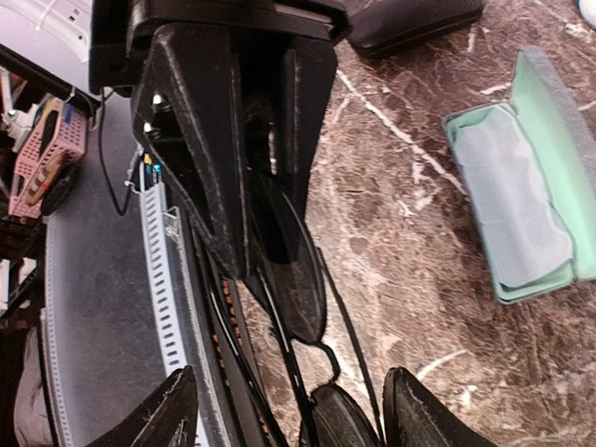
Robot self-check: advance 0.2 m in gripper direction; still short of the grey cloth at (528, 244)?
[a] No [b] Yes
a
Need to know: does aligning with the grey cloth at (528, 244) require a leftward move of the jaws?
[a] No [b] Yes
a
